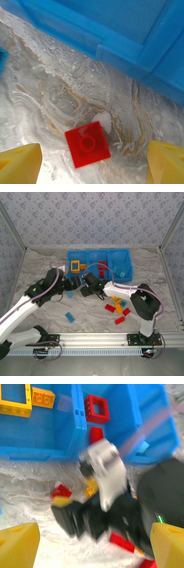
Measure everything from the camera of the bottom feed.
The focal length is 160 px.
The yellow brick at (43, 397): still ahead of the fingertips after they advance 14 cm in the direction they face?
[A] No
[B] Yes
[B]
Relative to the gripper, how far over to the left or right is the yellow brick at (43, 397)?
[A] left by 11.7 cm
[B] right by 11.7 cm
[A]
